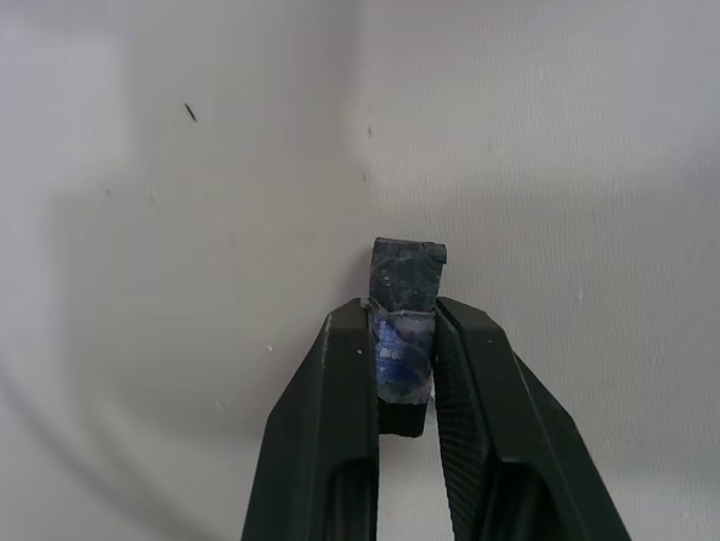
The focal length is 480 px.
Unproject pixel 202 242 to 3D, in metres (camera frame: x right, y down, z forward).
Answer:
(-0.041, -0.007, 0.124)

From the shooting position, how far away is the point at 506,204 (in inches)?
4.19

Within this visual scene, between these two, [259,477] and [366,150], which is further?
[366,150]

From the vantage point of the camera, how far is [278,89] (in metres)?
0.12

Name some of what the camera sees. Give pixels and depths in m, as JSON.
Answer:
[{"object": "small dark block", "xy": [404, 305], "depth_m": 0.091}]

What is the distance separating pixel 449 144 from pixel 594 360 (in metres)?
0.06

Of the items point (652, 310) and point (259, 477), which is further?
point (652, 310)

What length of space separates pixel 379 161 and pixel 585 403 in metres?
0.07

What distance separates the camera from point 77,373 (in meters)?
0.14

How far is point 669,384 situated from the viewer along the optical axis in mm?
101

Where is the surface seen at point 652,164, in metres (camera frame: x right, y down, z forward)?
(0.062, -0.022, 0.099)

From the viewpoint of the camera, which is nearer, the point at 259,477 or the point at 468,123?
the point at 259,477

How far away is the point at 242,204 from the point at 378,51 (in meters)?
0.05

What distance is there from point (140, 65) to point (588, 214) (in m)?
0.12

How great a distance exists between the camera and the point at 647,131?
0.324 feet

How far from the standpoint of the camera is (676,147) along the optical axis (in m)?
0.10

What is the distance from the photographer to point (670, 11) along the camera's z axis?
9.6cm

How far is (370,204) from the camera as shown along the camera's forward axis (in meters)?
0.11
